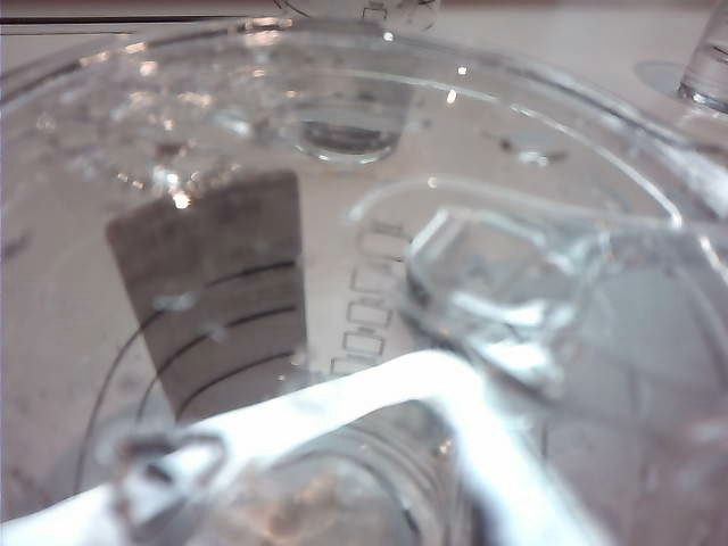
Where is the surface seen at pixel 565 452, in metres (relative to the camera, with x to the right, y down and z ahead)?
(0.064, 0.059, 0.173)

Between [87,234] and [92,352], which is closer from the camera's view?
[92,352]

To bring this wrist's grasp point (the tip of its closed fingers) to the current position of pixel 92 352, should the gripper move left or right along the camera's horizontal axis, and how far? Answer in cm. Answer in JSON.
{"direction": "left", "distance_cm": 8.9}

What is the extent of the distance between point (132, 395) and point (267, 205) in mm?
114

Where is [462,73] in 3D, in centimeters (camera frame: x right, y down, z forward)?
(6.8, -15.5, 40.0)

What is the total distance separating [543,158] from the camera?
33.0cm

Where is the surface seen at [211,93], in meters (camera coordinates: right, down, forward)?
(-0.102, -0.114, 0.327)

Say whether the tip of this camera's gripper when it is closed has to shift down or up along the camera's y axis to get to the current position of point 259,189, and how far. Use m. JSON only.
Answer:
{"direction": "up", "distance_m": 0.081}

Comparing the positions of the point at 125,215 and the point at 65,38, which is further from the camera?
the point at 65,38

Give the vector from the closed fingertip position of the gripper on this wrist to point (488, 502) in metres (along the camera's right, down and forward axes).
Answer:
(0.028, 0.000, -0.009)

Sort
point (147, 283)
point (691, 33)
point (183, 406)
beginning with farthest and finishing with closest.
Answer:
point (691, 33) → point (147, 283) → point (183, 406)

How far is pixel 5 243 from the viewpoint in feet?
0.69

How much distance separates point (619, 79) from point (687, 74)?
5.3 centimetres

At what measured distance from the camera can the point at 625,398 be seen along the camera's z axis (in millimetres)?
197

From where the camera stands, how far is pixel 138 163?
10.40 inches

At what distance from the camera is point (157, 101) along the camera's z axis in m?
0.31

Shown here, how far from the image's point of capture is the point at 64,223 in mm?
225

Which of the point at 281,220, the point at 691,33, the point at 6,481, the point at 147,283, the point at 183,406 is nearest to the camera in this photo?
the point at 6,481

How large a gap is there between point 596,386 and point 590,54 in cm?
40.8

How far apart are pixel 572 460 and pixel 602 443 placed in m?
0.02

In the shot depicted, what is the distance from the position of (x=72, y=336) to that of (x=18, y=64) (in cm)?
22.7

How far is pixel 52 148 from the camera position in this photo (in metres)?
0.26

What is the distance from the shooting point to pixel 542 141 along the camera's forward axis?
0.34 metres

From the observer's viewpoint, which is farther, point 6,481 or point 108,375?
point 108,375

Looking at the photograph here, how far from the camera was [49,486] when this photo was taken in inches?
5.76

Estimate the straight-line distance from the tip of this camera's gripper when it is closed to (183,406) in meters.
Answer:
0.10

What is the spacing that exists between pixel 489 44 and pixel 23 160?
37.6 cm
